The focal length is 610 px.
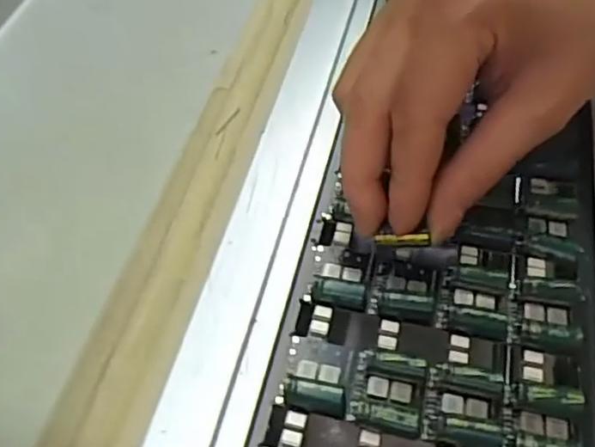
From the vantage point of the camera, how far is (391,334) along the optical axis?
0.758 ft

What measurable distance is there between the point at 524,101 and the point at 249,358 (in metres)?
0.133

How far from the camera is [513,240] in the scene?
24.9 centimetres

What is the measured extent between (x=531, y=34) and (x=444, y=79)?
3.1 cm

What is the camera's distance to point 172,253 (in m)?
0.244

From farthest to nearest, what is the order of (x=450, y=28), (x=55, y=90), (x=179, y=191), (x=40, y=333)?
1. (x=55, y=90)
2. (x=179, y=191)
3. (x=40, y=333)
4. (x=450, y=28)

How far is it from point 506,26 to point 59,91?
8.21 inches

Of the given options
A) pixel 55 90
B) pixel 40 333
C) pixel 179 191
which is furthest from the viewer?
pixel 55 90

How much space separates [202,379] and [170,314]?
29 mm

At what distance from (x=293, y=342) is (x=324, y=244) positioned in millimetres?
46

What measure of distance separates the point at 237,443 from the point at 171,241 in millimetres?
84

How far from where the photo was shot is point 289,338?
232mm

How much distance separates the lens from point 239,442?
8.21 inches

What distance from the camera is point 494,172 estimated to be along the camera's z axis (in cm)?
22.7

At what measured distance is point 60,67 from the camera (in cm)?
30.5

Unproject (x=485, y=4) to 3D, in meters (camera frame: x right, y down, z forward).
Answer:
(0.059, -0.068, 0.195)

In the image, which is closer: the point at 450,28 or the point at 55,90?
the point at 450,28

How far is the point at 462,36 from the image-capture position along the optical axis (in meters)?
0.199

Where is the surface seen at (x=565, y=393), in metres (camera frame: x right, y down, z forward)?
(0.089, 0.056, 0.208)

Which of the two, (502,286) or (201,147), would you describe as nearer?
(502,286)

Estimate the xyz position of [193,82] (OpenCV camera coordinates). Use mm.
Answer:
(-53, -72, 311)

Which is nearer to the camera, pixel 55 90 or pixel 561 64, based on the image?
pixel 561 64

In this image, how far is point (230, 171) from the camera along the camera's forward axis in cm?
26.8
